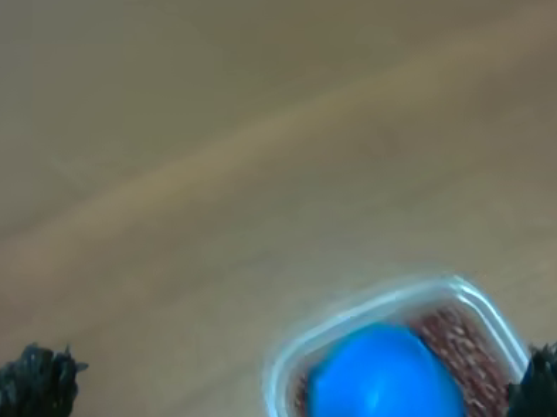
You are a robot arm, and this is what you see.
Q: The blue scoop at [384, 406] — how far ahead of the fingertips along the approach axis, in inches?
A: 5.2 in
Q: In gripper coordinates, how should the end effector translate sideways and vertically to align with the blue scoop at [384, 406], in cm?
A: 5.0 cm right and 15.6 cm down
